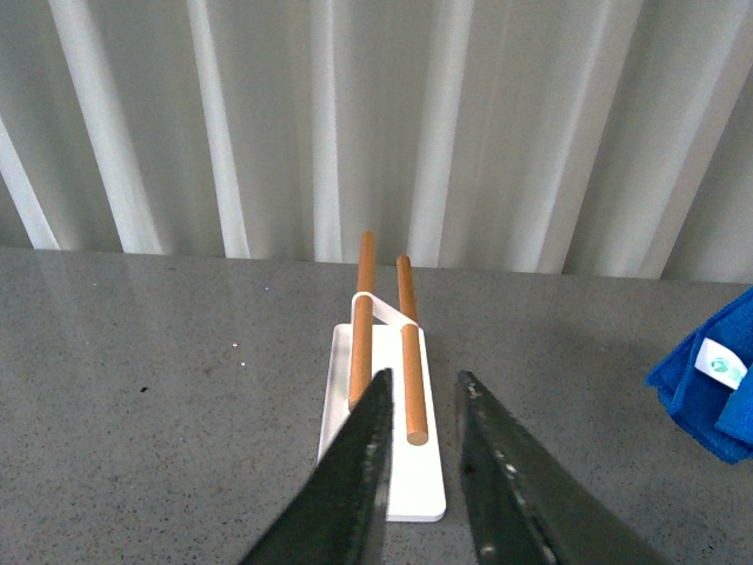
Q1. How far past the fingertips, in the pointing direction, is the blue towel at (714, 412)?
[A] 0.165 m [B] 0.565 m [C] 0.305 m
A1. [A]

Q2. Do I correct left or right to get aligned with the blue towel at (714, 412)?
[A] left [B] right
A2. [B]

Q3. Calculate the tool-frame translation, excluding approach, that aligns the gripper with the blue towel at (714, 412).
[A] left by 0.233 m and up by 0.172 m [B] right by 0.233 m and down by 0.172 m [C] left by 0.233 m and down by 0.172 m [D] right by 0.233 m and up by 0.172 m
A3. [B]

